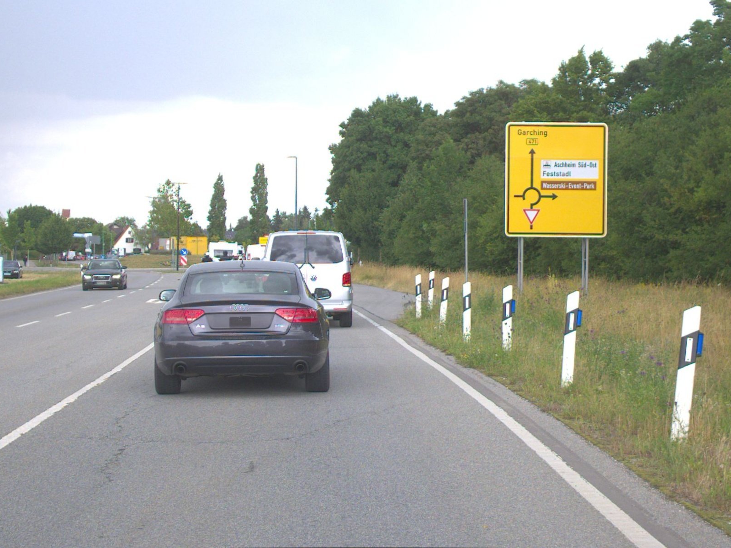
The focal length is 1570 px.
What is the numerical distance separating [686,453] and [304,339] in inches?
211

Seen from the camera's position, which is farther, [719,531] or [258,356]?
[258,356]

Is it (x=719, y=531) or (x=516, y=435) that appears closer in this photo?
(x=719, y=531)

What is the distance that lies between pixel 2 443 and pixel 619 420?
204 inches

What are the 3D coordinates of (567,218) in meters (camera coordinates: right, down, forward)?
(5.20, -1.43, 40.42)

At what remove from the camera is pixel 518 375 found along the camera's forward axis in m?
18.6

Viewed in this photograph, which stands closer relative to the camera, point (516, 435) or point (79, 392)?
point (516, 435)

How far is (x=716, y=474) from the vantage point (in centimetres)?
1028

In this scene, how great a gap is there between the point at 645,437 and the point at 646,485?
2.42 meters

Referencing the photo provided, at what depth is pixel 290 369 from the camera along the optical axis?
610 inches

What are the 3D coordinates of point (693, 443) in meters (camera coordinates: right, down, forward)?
(2.40, 1.23, 11.45)

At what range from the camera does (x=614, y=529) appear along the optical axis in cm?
859

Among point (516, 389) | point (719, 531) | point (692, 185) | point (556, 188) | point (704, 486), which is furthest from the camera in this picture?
point (692, 185)

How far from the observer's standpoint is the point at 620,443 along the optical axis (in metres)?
11.9

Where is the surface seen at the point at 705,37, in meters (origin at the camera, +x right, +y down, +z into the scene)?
(17.19, -11.88, 79.29)

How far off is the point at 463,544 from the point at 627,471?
9.70 feet

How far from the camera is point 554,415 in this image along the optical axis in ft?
46.7

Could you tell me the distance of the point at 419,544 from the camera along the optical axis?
8.14 metres

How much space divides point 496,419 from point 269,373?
2702 millimetres

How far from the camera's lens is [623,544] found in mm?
8146

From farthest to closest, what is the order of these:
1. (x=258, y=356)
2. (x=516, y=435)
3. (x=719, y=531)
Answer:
(x=258, y=356) > (x=516, y=435) > (x=719, y=531)

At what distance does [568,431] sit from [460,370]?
258 inches

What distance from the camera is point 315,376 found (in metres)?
16.0
